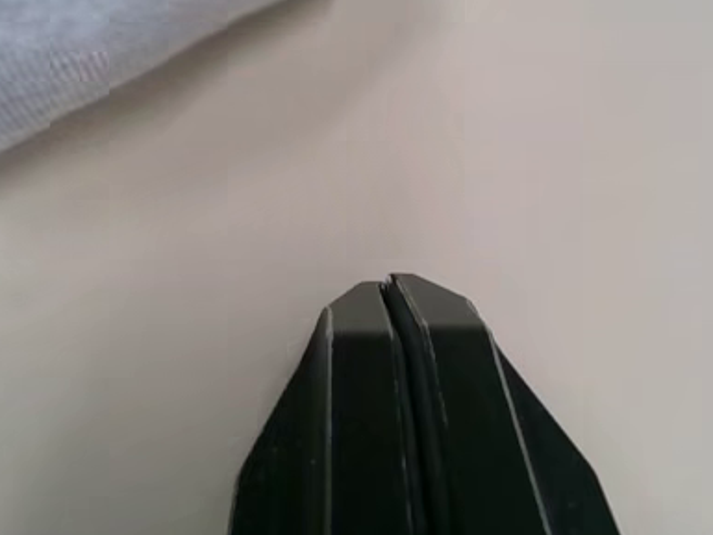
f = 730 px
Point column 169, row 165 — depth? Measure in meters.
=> 0.109 m
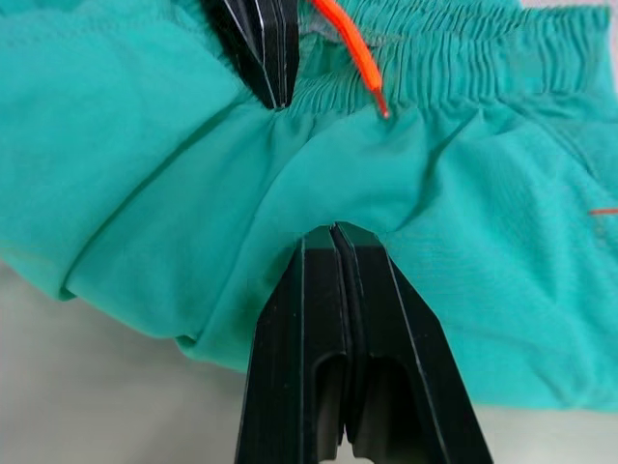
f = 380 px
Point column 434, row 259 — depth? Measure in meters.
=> 0.099 m
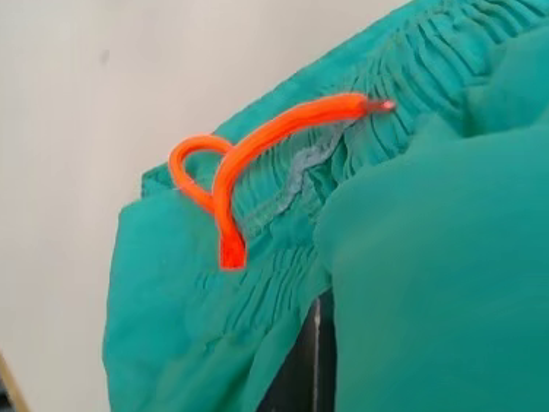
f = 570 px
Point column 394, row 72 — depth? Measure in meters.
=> 0.127 m
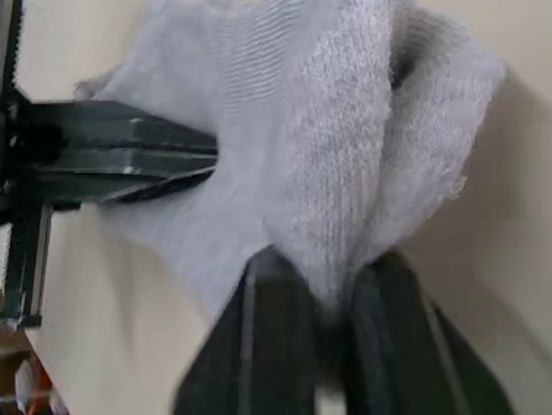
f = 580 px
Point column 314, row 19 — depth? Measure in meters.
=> 0.092 m
